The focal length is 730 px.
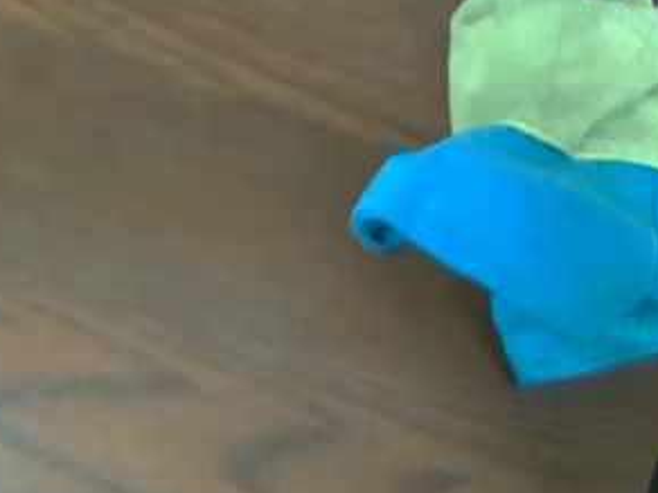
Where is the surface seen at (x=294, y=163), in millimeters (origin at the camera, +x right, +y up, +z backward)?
(-22, 52, -452)

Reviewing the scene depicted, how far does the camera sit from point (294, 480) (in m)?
0.387

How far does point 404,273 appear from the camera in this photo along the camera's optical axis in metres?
0.442

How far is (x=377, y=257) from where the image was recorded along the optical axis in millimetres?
442

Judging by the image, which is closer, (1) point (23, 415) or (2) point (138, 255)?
(1) point (23, 415)

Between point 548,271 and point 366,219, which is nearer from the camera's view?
point 366,219

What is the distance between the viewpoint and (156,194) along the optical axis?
42.5 cm

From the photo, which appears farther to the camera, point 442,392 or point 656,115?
point 656,115

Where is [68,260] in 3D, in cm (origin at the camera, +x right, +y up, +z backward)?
(-14.6, -0.7, -40.0)

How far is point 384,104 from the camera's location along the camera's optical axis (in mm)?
482

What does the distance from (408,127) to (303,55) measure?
3.33 inches

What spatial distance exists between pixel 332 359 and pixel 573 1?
286mm

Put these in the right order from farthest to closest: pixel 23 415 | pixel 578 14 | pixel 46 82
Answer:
pixel 578 14 > pixel 46 82 > pixel 23 415

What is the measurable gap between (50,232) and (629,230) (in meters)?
0.335

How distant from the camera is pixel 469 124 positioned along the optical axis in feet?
1.511

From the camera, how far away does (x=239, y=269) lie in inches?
16.57

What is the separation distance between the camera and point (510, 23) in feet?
1.568

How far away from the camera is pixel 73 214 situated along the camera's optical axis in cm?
41.0

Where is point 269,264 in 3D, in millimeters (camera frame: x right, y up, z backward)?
(-35, -10, -426)

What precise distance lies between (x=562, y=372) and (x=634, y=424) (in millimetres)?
53

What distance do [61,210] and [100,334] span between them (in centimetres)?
7.6

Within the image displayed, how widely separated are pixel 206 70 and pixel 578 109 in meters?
0.231

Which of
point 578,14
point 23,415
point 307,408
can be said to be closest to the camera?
point 23,415
